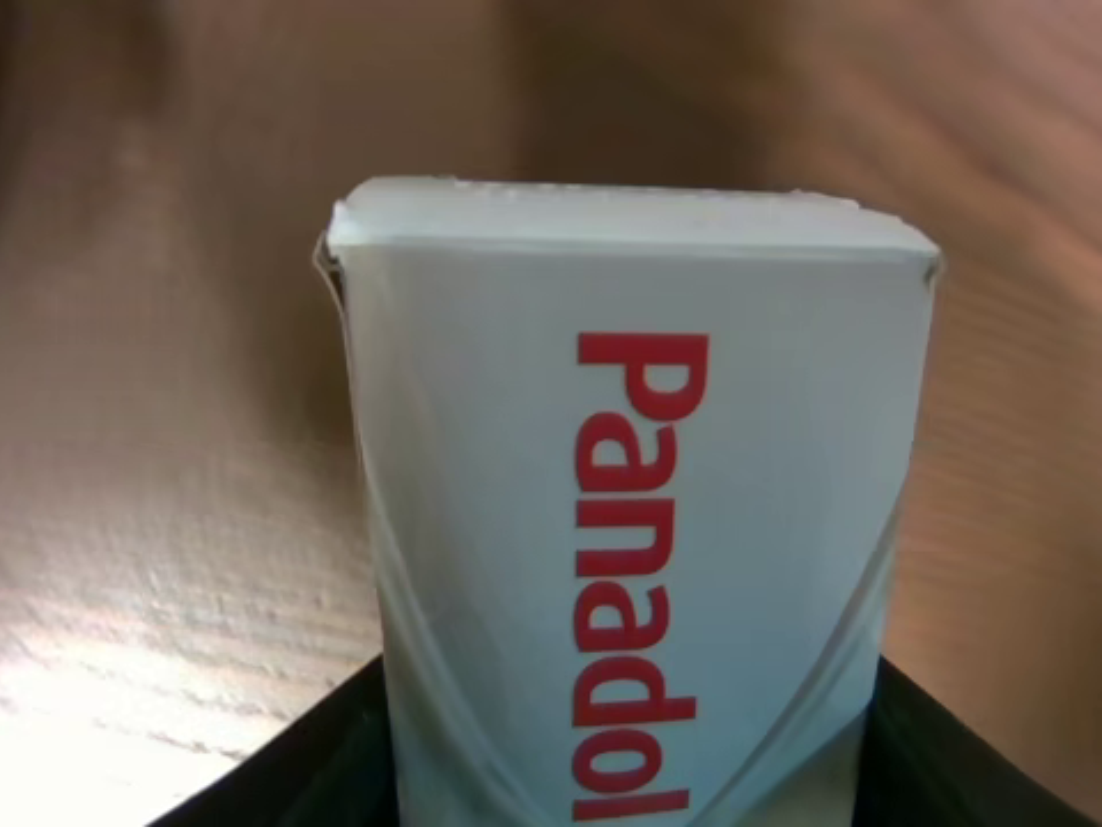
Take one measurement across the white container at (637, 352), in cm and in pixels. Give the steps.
True span ≈ 4.6 cm
Edge pixels: (370, 503), (896, 503)
Apparent span = 896 - 370 = 526 px
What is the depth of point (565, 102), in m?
0.158
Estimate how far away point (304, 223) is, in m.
0.140
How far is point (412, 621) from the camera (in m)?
0.065
